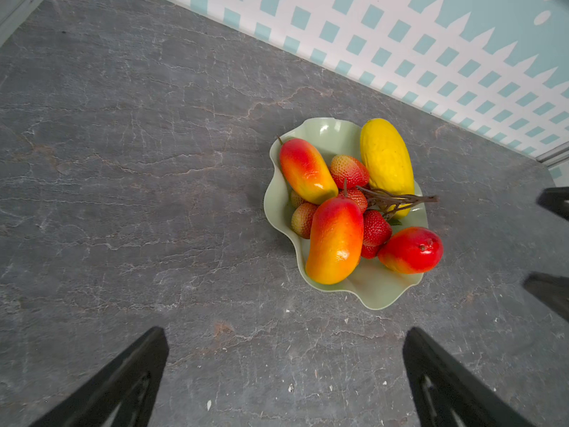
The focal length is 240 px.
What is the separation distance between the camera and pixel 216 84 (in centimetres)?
35.7

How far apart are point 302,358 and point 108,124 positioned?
1.107 feet

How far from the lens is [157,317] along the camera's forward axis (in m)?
0.232

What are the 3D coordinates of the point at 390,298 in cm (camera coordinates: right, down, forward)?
(11.3, 8.4, 25.7)

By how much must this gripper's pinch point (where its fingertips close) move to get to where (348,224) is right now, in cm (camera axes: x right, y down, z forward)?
(5.9, -3.9, 12.3)

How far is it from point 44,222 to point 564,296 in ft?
1.351

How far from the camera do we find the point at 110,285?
0.747ft

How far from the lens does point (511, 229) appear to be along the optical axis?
1.595ft

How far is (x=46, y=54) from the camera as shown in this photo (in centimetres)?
28.4

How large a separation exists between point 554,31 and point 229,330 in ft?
2.323

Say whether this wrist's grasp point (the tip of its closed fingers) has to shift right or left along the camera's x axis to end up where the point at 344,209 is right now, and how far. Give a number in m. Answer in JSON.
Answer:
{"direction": "right", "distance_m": 0.058}

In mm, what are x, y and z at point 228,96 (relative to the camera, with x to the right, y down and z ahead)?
(-84, -167, 358)

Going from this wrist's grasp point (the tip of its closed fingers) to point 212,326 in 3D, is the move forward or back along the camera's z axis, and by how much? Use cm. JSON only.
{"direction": "forward", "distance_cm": 14.9}

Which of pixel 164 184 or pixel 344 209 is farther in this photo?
pixel 164 184

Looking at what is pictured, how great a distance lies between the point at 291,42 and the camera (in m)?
0.468

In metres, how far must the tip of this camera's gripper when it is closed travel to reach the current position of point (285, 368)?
0.190

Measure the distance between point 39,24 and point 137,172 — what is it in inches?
9.08

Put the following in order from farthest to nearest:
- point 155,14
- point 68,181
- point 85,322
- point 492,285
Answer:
point 492,285 → point 155,14 → point 68,181 → point 85,322

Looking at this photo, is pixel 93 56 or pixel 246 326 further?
pixel 93 56

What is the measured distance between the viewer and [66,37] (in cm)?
30.1

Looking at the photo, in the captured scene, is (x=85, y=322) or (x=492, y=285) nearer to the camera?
(x=85, y=322)

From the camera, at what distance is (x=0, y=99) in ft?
0.822

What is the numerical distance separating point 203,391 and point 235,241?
0.138 m

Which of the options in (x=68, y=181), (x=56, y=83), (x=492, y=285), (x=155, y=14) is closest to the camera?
(x=68, y=181)

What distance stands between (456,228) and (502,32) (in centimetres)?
34.9

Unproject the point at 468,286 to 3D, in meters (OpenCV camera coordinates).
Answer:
(0.295, 0.109, 0.388)

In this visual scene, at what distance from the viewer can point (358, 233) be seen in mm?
222
